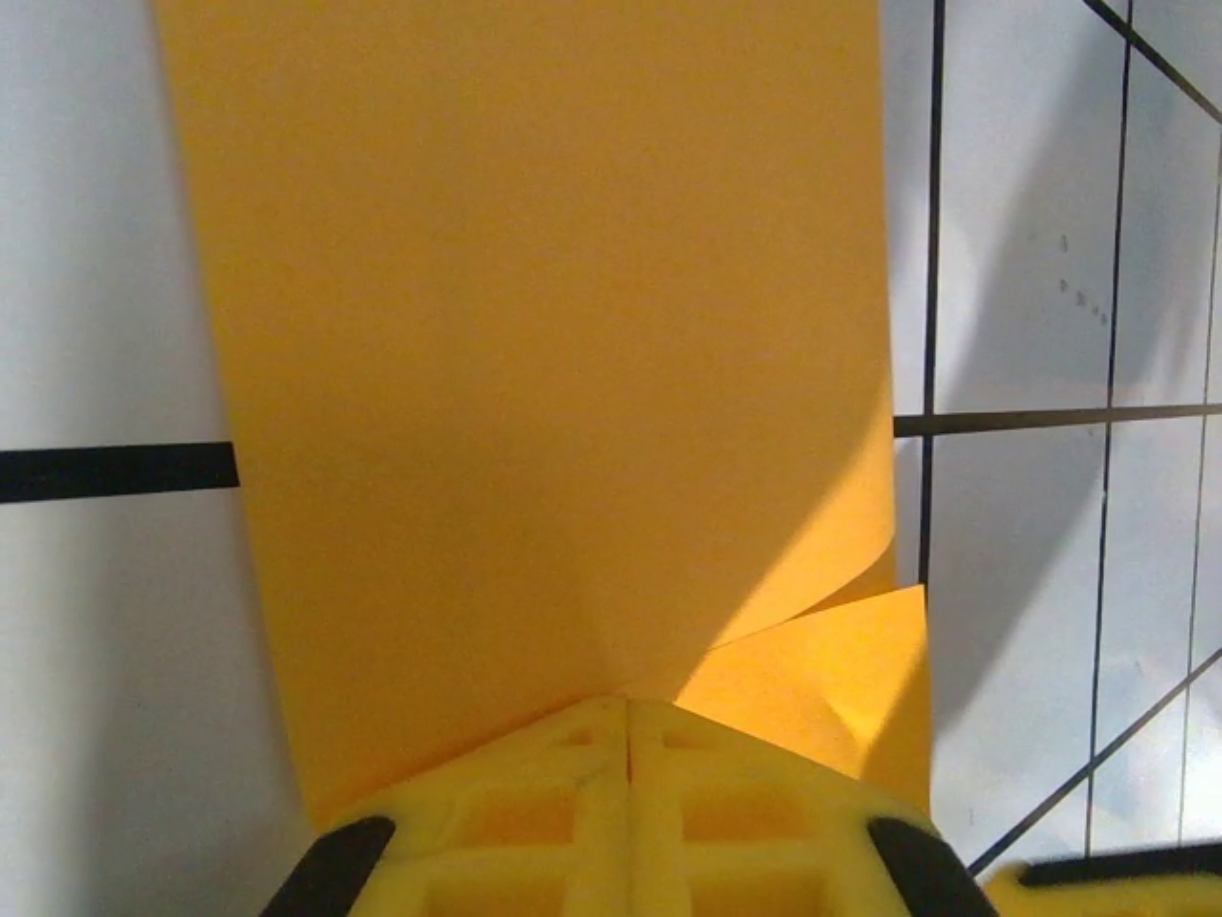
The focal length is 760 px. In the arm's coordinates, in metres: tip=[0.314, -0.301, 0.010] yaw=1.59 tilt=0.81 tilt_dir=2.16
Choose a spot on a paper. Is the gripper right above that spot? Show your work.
Paper: pixel (556, 344)
Where the gripper would land: (609, 733)
Offset right in the image ≈ -0.009 m
Offset up in the image ≈ 0.048 m
Image right, in the arm's axes = (cos(yaw), sin(yaw)) = (cos(1.59), sin(1.59)) = (-0.019, 1.000)
Image up, in the arm's axes = (-sin(yaw), cos(yaw)) = (-1.000, -0.019)
Move = offset right · image right + offset up · image up = -0.009 · (-0.019, 1.000) + 0.048 · (-1.000, -0.019) = (-0.048, -0.010) m
New position = tip + move = (0.314, -0.301) + (-0.048, -0.010) = (0.266, -0.311) m
Length of the move = √((-0.048)² + (-0.010)²) = 0.049 m
Lined up (within 0.02 m)? 0.049 ≥ 0.02, so no
